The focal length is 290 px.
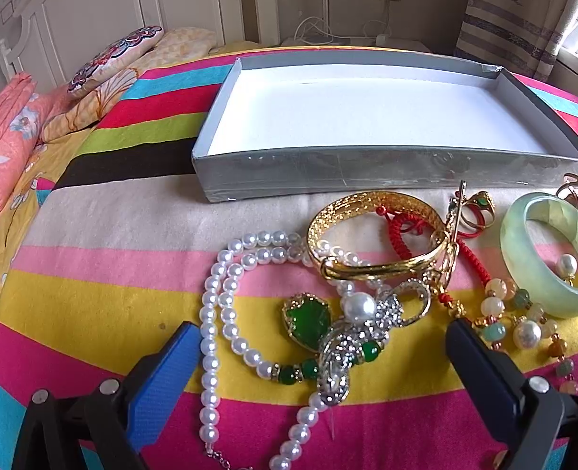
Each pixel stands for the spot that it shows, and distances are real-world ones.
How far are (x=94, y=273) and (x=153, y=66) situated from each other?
75.4cm

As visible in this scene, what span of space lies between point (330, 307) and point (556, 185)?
0.638 feet

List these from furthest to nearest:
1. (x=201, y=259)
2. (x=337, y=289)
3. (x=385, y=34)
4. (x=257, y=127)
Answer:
(x=385, y=34), (x=257, y=127), (x=201, y=259), (x=337, y=289)

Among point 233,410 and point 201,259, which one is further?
point 201,259

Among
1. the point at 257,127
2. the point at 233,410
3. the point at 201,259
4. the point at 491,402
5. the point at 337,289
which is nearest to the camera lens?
the point at 491,402

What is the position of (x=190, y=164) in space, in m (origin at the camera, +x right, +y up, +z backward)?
(-0.071, 0.050, -0.195)

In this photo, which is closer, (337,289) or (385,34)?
(337,289)

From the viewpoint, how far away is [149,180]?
0.624 ft

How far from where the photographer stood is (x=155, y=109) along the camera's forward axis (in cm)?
26.8

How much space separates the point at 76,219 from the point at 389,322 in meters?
0.22

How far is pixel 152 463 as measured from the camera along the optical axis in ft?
0.28

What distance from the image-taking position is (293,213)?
6.13 inches

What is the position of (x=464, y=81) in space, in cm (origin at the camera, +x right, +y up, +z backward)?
(18.6, 17.1, -24.6)

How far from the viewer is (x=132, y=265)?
0.15 meters

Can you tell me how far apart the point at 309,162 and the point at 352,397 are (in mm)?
108

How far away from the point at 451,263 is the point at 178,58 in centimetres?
89.9

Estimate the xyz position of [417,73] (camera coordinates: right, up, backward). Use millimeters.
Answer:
(128, 169, -248)

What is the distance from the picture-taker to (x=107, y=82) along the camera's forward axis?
25.73 inches

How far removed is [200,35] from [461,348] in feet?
3.62

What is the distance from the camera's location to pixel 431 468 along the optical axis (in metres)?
0.07

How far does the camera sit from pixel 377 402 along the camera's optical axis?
0.309 feet

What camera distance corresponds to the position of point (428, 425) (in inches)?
3.33

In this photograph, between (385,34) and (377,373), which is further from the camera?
(385,34)
